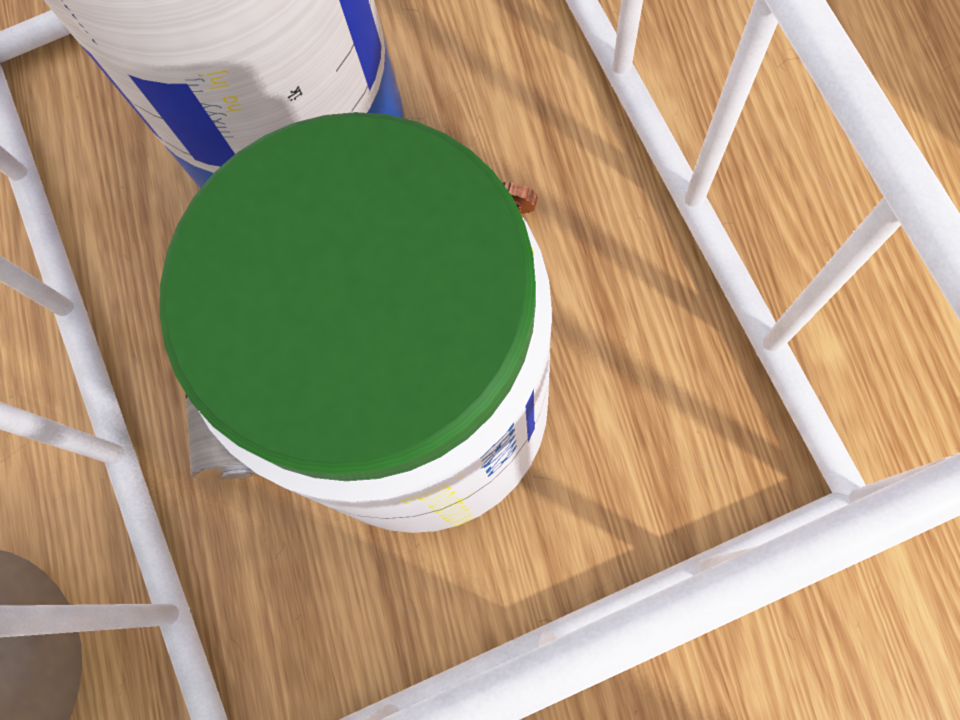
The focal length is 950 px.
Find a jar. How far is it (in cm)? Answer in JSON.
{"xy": [364, 320], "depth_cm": 17.9}
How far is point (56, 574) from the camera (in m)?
0.29
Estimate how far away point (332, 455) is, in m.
0.17
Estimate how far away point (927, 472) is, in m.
0.16
